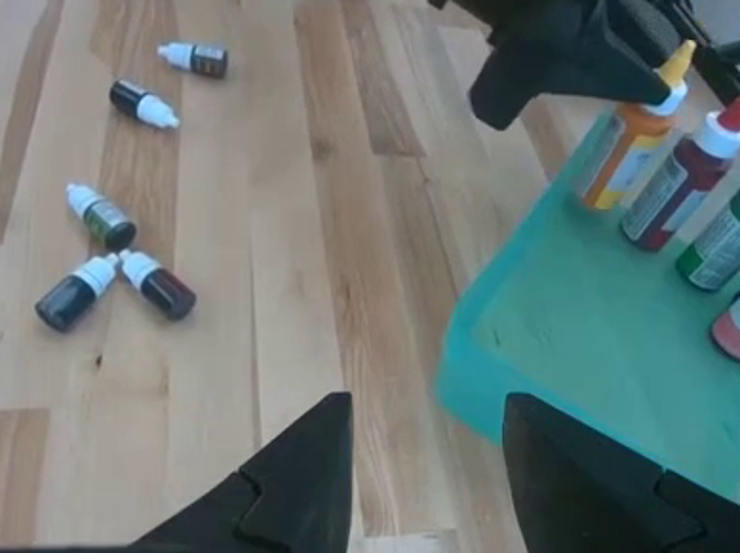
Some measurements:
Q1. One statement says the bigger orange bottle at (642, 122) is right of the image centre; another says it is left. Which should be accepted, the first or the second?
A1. The first.

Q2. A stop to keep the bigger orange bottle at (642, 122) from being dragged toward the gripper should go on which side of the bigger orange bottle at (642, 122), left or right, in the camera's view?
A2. Left.

